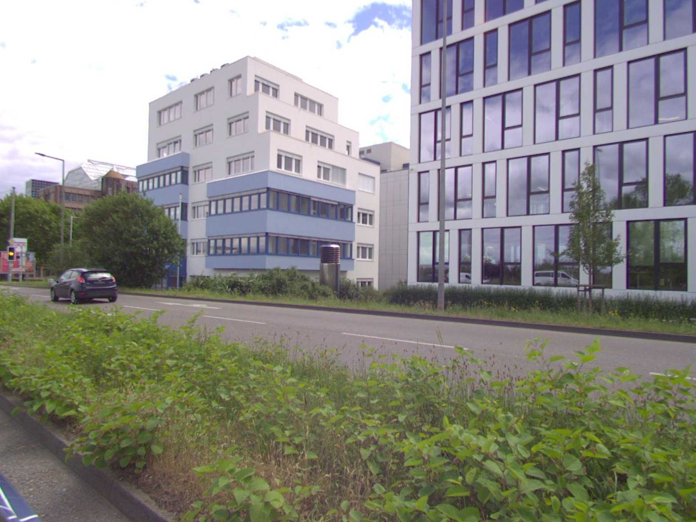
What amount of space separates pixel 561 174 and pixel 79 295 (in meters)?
22.1

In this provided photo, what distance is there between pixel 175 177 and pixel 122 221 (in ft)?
69.8

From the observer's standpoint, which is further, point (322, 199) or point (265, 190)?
point (322, 199)

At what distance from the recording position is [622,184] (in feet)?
65.9

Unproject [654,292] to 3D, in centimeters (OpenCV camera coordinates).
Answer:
(1307, 129, 1910)

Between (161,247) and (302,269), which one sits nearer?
(161,247)

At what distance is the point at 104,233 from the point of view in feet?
93.7

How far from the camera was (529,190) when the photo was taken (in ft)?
74.7

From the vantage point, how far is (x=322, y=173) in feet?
142

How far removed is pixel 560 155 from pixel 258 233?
23.8 m

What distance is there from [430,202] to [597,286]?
11274 millimetres

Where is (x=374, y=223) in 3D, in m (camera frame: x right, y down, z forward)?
(2.98, -4.00, 49.56)

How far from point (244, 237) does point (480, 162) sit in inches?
859

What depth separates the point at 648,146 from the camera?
19317 millimetres

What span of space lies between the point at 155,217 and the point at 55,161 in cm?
1416

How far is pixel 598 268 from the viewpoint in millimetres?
16738

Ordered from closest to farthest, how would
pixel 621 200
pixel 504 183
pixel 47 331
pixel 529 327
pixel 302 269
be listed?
pixel 47 331 → pixel 529 327 → pixel 621 200 → pixel 504 183 → pixel 302 269

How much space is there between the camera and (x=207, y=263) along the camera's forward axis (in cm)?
4185

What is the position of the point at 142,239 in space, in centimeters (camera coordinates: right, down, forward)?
(-1187, -121, 2560)

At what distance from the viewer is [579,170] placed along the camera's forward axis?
2121cm

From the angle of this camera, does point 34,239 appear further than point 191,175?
Yes

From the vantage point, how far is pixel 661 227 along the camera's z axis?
62.8 feet

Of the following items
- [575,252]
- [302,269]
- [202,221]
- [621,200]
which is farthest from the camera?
[202,221]
